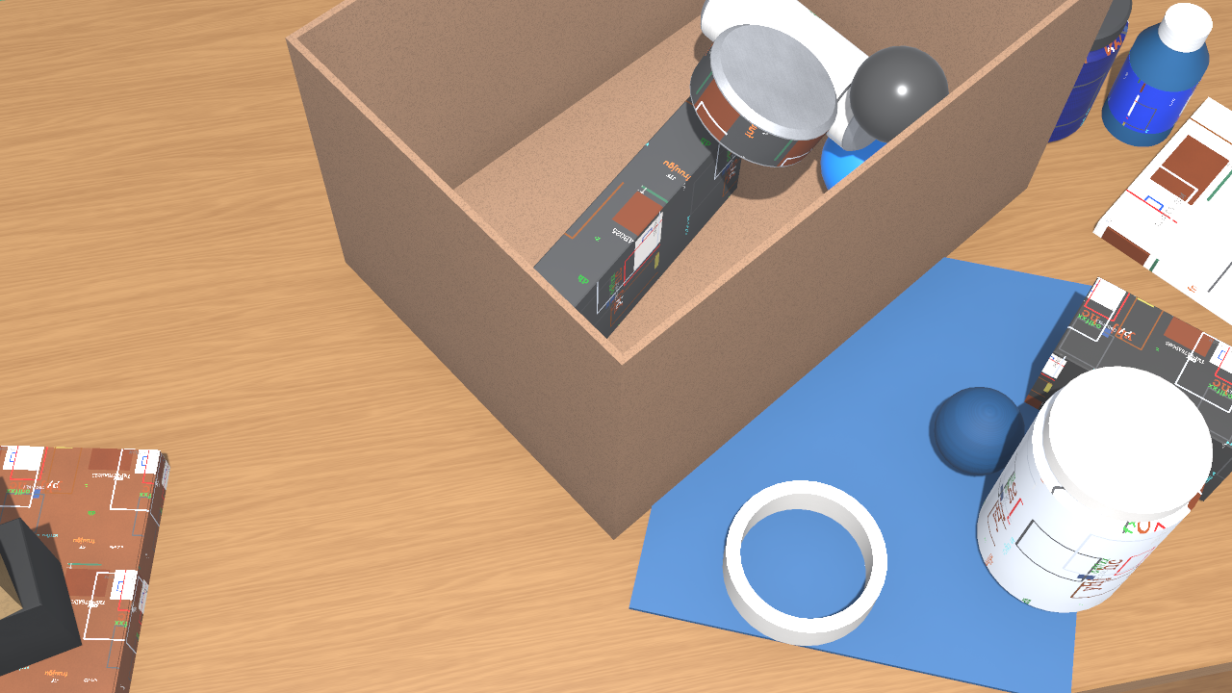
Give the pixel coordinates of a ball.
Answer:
(979, 430)

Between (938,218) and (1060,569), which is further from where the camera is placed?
(938,218)

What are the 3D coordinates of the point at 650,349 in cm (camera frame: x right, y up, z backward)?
(1.6, -0.2, -69.0)

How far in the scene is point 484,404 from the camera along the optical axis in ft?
2.980

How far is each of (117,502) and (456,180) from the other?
30.1cm

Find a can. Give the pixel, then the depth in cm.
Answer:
(763, 95), 84.2 cm

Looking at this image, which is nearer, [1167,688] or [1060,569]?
[1060,569]

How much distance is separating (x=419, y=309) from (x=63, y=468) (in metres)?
0.226

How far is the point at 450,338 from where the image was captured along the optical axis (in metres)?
0.875

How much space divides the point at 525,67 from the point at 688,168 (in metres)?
0.135

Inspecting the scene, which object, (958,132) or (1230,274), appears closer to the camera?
(958,132)

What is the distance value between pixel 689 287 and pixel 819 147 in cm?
14.5

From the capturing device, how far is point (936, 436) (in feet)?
2.866

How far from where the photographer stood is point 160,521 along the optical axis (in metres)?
0.870

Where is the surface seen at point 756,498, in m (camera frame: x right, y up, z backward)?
(0.082, -0.088, -0.855)

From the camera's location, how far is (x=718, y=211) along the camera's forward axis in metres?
0.981

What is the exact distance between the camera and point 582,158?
999 mm

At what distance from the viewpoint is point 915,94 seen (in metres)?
0.829

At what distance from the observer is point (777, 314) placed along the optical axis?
793 mm
